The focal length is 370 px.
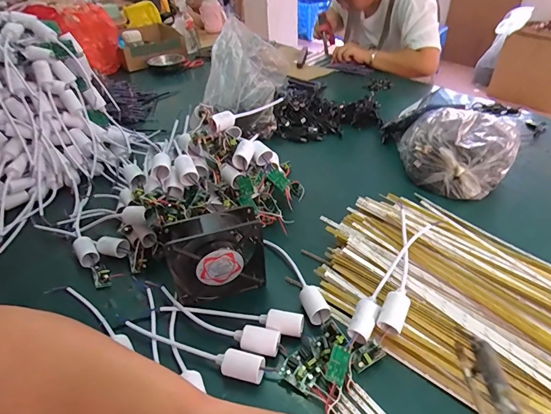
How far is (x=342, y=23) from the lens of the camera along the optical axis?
148.0cm

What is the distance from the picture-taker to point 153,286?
0.505 metres

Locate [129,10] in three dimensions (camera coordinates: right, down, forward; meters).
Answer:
(-0.662, -0.886, 1.651)

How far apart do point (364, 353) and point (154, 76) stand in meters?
1.324

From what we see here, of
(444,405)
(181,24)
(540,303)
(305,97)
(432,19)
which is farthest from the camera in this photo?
(181,24)

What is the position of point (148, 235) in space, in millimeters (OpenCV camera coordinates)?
(-193, 43, 560)

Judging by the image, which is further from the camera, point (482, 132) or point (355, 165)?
point (355, 165)

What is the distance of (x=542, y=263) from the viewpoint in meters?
0.473

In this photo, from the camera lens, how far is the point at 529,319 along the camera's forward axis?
40.8cm

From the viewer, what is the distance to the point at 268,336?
0.436m

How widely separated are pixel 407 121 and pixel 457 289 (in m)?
0.474

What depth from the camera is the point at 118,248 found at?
575 millimetres

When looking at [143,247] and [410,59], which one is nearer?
[143,247]

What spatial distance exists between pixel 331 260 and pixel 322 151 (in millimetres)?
391

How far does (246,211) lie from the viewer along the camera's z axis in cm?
47.5

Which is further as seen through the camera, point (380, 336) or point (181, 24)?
point (181, 24)

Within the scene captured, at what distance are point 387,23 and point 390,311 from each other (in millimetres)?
1160

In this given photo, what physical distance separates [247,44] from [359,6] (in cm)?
50.5

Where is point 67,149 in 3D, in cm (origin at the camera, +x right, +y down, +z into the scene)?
(-43.4, -12.0, 76.8)

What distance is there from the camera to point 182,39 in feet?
4.860

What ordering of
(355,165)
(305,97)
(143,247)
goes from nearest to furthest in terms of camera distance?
(143,247), (355,165), (305,97)

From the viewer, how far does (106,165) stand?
788 millimetres

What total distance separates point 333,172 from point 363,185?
0.072 m
